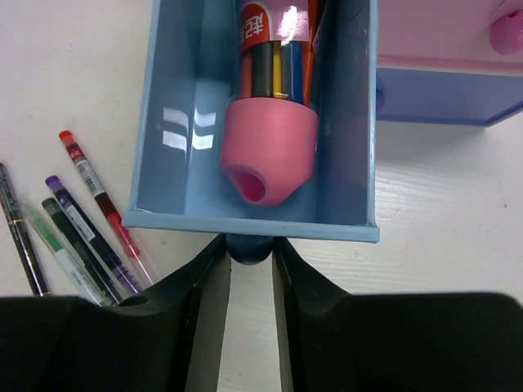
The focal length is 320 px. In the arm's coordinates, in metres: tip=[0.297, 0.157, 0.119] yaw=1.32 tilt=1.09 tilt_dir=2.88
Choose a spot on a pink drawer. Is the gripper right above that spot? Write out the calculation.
Pink drawer: pixel (426, 34)
Spot straight below the gripper: (251, 240)
Gap right in the image ≈ 0.089 m
Gap up in the image ≈ 0.103 m
Image right, in the arm's axes = (cos(yaw), sin(yaw)) = (cos(1.32), sin(1.32)) = (0.248, 0.969)
Image up, in the arm's axes = (-sin(yaw), cos(yaw)) = (-0.969, 0.248)
Move = gap right × image right + gap up × image up = 0.089 × (0.248, 0.969) + 0.103 × (-0.969, 0.248) = (-0.078, 0.112) m
Goal = tip + move = (0.297, 0.157) + (-0.078, 0.112) = (0.219, 0.269) m
Distance to move = √((-0.078)² + 0.112²) = 0.136 m
Lined up (within 0.02 m)? 0.136 ≥ 0.02, so no
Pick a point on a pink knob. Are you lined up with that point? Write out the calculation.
Pink knob: pixel (507, 28)
Spot straight below the gripper: (251, 240)
Gap right in the image ≈ 0.118 m
Gap up in the image ≈ 0.093 m
Image right, in the arm's axes = (cos(yaw), sin(yaw)) = (cos(1.32), sin(1.32)) = (0.248, 0.969)
Image up, in the arm's axes = (-sin(yaw), cos(yaw)) = (-0.969, 0.248)
Move = gap right × image right + gap up × image up = 0.118 × (0.248, 0.969) + 0.093 × (-0.969, 0.248) = (-0.061, 0.137) m
Goal = tip + move = (0.297, 0.157) + (-0.061, 0.137) = (0.236, 0.294) m
Distance to move = √((-0.061)² + 0.137²) = 0.150 m
Lined up (within 0.02 m)? 0.150 ≥ 0.02, so no
